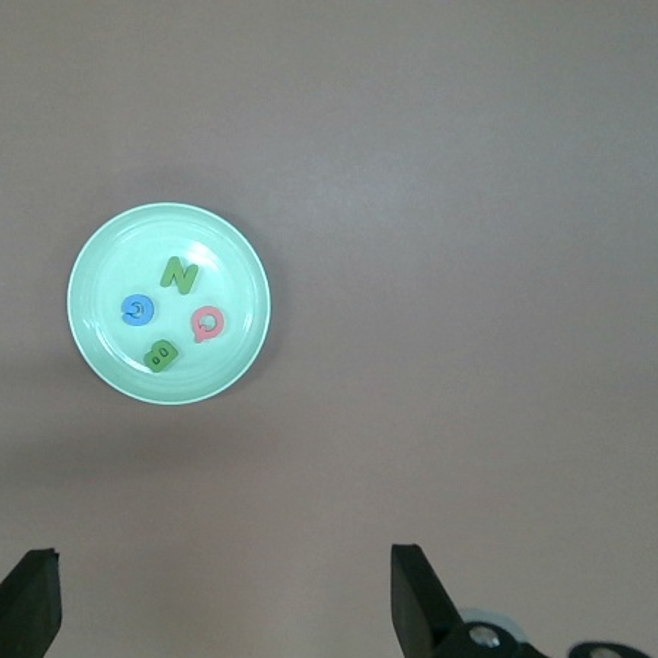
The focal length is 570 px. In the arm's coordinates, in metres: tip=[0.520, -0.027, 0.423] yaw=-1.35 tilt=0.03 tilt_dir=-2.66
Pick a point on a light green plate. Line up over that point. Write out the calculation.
Light green plate: pixel (169, 306)
Spot straight below the gripper: (244, 353)
Offset right in the picture ≈ -0.076 m
Offset up in the picture ≈ 0.048 m
Picture right, in the arm's axes = (cos(yaw), sin(yaw)) = (cos(-1.35), sin(-1.35)) = (0.219, -0.976)
Picture up, in the arm's axes = (-sin(yaw), cos(yaw)) = (0.976, 0.219)
Move = offset right · picture right + offset up · picture up = -0.076 · (0.219, -0.976) + 0.048 · (0.976, 0.219) = (0.030, 0.085) m
New position = tip + move = (0.520, -0.027) + (0.030, 0.085) = (0.550, 0.058) m
Length of the move = √(0.030² + 0.085²) = 0.090 m
Lined up before the move (within 0.02 m)? 0.090 ≥ 0.02, so no
